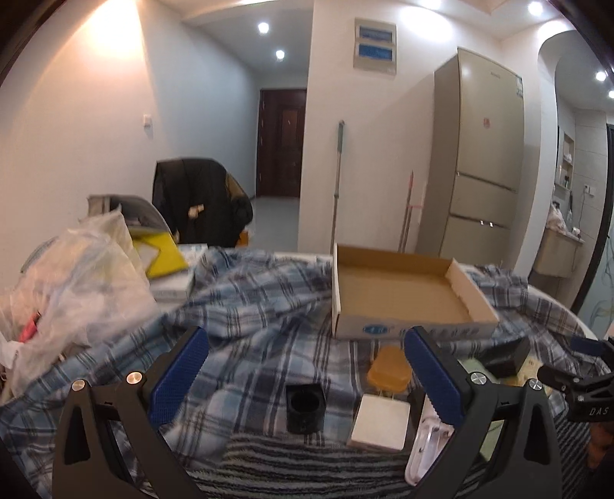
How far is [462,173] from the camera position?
3.437 feet

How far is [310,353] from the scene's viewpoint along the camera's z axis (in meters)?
0.248

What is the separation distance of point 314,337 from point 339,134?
5.120ft

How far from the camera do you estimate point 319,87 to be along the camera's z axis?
1356 millimetres

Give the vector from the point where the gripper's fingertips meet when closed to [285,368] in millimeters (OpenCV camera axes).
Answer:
(-20, 69, 76)

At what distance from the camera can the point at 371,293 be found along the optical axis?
13.85 inches

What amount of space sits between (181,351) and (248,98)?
13.764ft

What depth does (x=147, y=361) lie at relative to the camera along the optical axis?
184 millimetres

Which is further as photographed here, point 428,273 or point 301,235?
point 301,235

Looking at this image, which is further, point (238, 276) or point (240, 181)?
point (240, 181)

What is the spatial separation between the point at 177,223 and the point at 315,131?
112.3 centimetres

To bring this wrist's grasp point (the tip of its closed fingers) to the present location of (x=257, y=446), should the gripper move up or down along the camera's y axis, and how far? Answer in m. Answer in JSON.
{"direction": "down", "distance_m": 0.102}

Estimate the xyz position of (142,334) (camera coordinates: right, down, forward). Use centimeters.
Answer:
(-15.7, 7.2, 17.7)

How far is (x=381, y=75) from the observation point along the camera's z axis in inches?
49.12

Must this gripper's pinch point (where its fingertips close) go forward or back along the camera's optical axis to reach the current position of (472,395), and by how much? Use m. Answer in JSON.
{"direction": "back", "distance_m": 0.079}

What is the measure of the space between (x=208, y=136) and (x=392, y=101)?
2.050 metres

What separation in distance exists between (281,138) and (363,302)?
4.210 metres

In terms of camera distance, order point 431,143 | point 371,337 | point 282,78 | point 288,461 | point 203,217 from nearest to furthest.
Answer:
point 288,461 → point 371,337 → point 203,217 → point 431,143 → point 282,78

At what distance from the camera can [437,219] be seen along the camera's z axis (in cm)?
133.6

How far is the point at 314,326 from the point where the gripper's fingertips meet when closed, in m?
0.166

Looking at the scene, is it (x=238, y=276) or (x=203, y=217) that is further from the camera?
(x=203, y=217)

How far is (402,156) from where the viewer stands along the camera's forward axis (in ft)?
4.860

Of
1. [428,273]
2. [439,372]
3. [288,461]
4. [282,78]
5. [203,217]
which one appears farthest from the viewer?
[282,78]

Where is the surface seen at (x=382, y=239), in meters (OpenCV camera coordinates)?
(0.582, -0.149, 1.745)

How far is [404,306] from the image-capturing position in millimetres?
328

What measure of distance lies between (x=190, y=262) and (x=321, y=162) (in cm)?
143.6

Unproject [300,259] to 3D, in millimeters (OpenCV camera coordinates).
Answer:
(-12, 0, 421)
